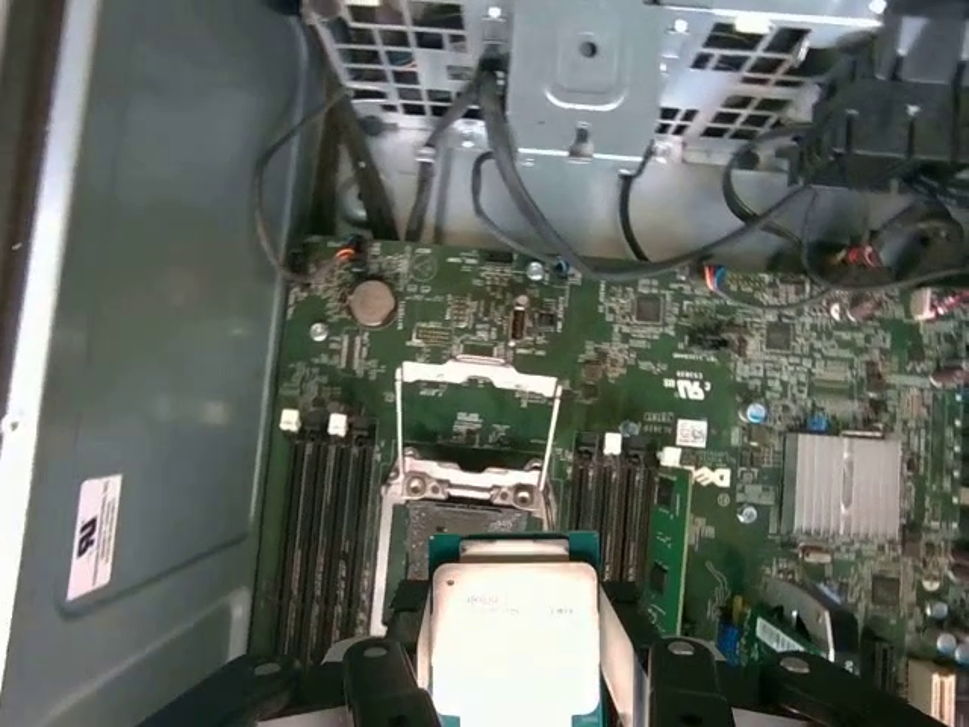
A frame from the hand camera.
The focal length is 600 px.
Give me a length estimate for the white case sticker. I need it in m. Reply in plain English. I make the white case sticker about 0.030 m.
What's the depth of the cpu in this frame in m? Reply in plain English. 0.153 m from the camera.
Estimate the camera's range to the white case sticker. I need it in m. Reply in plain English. 0.156 m or so.
